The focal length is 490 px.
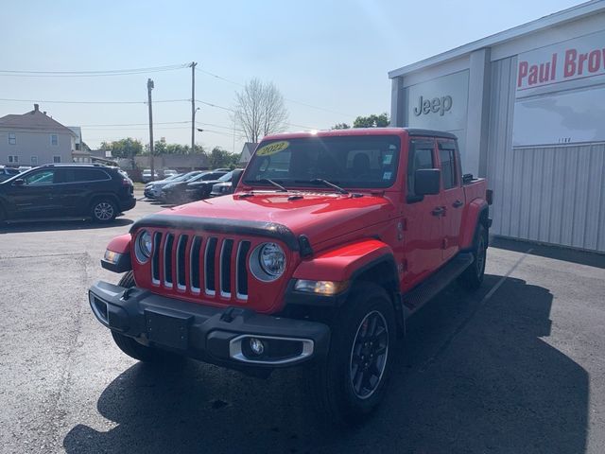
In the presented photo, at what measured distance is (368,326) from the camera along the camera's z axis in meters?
3.39

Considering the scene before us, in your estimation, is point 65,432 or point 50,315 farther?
point 50,315

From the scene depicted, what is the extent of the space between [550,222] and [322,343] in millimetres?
9708

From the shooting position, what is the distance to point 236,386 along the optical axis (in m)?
3.93

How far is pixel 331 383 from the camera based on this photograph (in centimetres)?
300

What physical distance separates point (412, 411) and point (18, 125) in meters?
61.8

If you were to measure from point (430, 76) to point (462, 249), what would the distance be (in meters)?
9.49

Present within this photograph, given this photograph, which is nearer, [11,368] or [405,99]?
[11,368]

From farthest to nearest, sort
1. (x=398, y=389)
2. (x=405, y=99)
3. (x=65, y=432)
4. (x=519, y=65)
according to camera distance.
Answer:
(x=405, y=99) > (x=519, y=65) > (x=398, y=389) > (x=65, y=432)

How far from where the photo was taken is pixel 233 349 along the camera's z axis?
283 centimetres

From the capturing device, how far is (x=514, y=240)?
11.7 m

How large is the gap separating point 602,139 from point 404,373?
799 centimetres

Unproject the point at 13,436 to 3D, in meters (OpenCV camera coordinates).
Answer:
(-1.85, 1.34, 3.16)

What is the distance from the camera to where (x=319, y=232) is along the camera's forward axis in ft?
10.6

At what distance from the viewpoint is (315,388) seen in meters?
3.01

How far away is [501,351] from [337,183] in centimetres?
223

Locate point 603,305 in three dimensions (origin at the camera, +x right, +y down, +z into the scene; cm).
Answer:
(384, 101, 630)

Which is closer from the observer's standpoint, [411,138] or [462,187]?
[411,138]

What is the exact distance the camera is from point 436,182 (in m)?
4.19

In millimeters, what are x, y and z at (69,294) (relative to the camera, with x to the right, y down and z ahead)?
(-3047, 884, 6449)

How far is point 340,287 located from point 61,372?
268 centimetres

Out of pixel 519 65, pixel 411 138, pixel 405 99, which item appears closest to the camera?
pixel 411 138

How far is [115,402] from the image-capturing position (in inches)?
143
